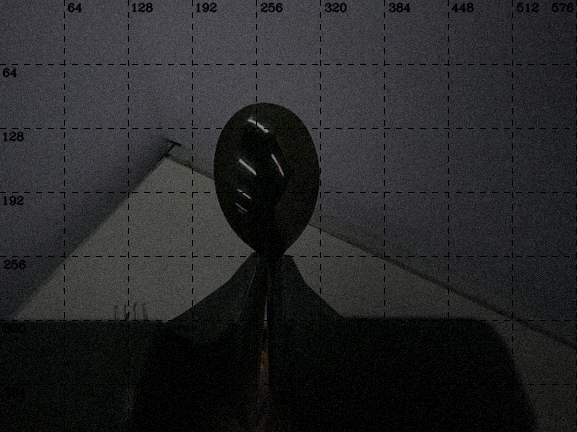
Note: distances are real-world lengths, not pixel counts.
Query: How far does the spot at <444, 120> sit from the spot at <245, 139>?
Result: 23.9 cm or so.
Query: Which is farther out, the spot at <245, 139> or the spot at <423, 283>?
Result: I'd go with the spot at <423, 283>.
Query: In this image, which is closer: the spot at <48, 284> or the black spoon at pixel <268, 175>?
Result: Looks like the black spoon at pixel <268, 175>.
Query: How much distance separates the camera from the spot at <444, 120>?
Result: About 30.4 cm from the camera.
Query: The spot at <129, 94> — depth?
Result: Approximately 44.5 cm.
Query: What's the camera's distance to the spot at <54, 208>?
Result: Roughly 41.5 cm.
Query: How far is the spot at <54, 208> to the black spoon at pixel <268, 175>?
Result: Just about 39.1 cm.
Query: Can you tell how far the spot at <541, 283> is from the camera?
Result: Looks like 39.3 cm.
